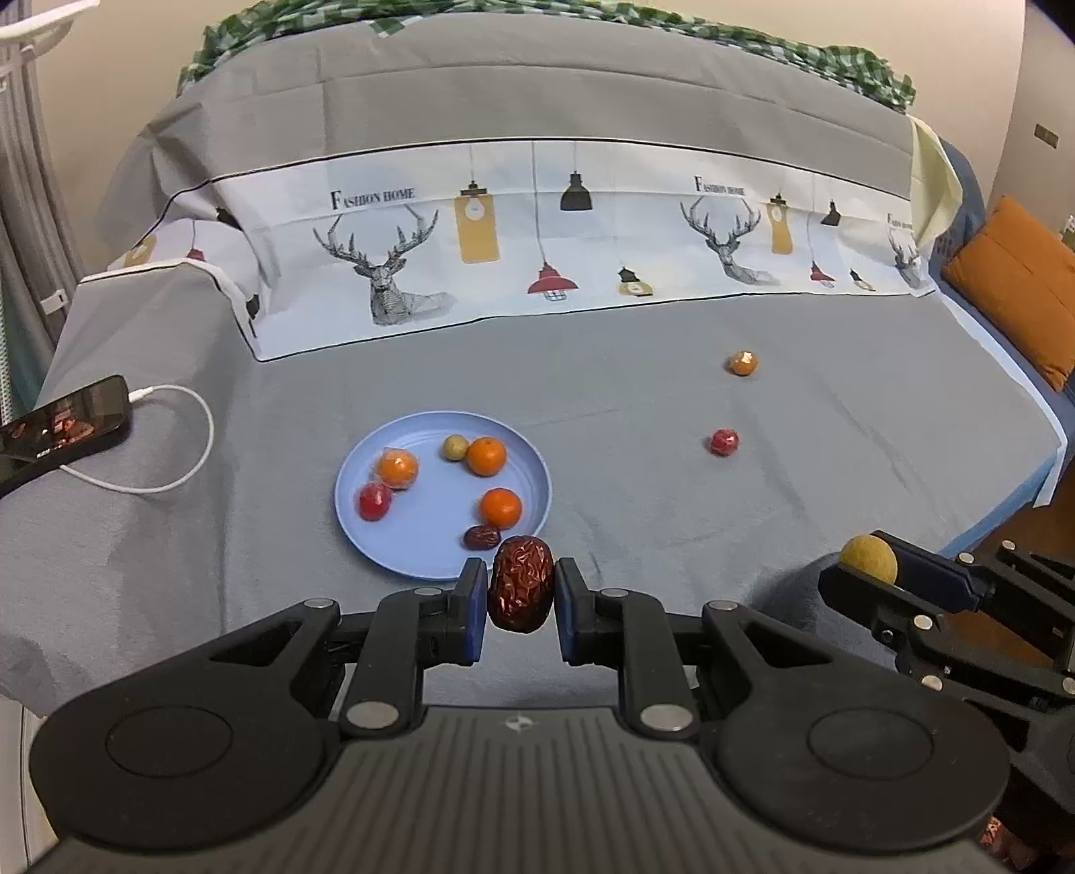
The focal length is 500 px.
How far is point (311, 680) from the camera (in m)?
0.072
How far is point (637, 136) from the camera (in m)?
0.716
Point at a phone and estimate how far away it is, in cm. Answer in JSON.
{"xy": [99, 402], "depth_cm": 29.4}
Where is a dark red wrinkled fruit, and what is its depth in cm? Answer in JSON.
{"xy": [521, 589], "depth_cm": 13.7}
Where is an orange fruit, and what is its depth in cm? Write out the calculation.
Position in the image: (502, 508)
Opposite edges: (482, 498), (520, 517)
Size in pixels = sqrt((520 - 482)**2 + (517 - 498)**2) = 42 px
True size ~ 3.9 cm
Depth = focal length * true size / size in pixels = 500 * 3.9 / 42 = 46.4 cm
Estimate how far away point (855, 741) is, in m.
0.046
